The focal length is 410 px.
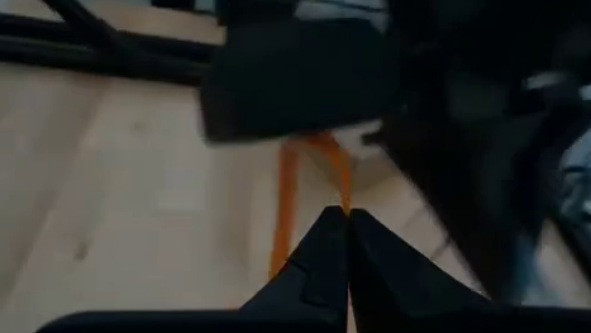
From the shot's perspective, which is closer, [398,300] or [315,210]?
[398,300]

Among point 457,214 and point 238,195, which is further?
point 238,195

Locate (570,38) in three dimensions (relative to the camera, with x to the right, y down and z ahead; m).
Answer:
(0.084, -0.039, 0.122)

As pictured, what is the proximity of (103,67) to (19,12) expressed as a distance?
153 mm

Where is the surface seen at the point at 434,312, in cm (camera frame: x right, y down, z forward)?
(1.9, 2.0, 5.6)

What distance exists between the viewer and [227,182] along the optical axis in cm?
41.2

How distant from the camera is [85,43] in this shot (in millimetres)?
495

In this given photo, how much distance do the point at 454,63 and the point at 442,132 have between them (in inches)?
0.81

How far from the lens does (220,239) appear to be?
0.366m

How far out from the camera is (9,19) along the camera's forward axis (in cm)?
49.9

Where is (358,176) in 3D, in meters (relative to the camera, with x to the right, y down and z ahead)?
(0.065, 0.010, 0.420)

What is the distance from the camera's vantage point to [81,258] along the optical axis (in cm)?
33.0

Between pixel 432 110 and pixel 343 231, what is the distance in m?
0.056

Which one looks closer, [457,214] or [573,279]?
[457,214]

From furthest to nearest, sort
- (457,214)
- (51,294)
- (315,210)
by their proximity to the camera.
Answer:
(315,210) > (51,294) > (457,214)

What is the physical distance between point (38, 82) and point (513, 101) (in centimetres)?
49.5

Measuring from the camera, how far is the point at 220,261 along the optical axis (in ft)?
1.155

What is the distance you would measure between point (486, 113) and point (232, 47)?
3.12 inches

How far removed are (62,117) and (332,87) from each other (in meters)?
0.426

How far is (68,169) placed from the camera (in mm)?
388

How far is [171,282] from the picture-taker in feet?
1.085

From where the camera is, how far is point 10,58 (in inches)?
18.62

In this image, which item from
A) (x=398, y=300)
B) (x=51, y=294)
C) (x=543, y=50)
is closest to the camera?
(x=398, y=300)
